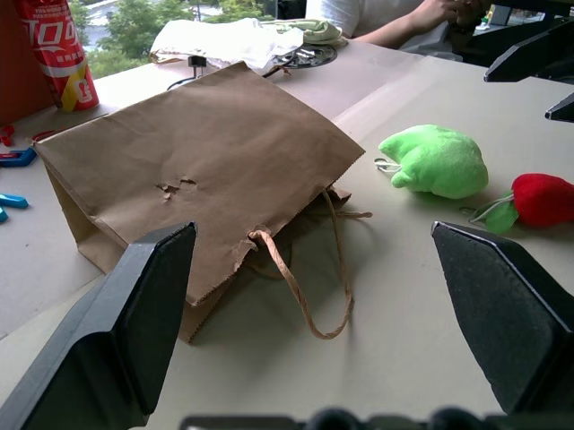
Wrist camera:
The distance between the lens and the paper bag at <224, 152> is 28 cm.
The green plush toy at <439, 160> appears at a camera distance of 32 cm.
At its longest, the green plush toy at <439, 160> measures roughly 10 cm.
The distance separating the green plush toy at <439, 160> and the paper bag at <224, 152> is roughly 19 cm.
